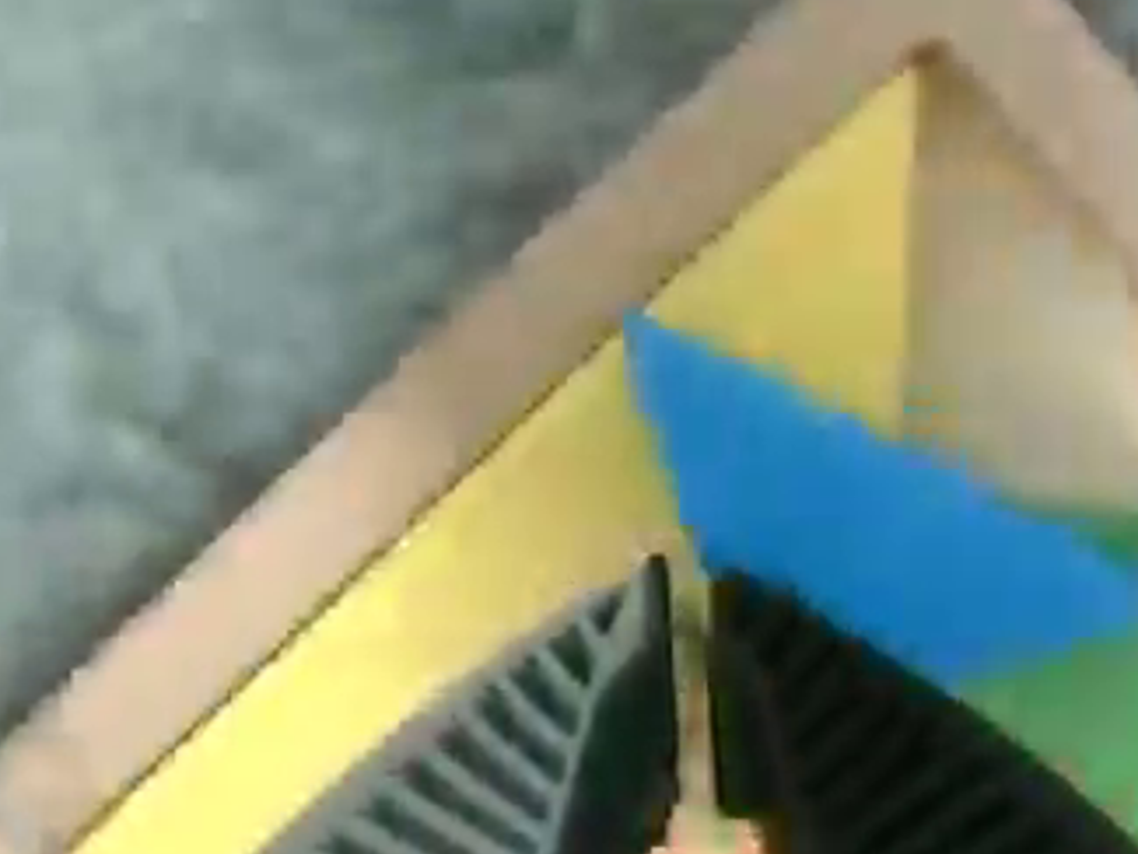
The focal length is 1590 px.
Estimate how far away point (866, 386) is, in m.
0.116
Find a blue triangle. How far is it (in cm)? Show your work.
Position in the image: (796, 498)
Opposite edges: (823, 609), (906, 447)
Apparent span = √((906 − 823)² + (609 − 447)²) = 182 px
Real span ≈ 1.4 cm
Depth = focal length × real span ÷ apparent span = 1590 × 1.4 ÷ 182 = 12.2 cm
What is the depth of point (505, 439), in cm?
11.7
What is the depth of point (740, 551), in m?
0.117
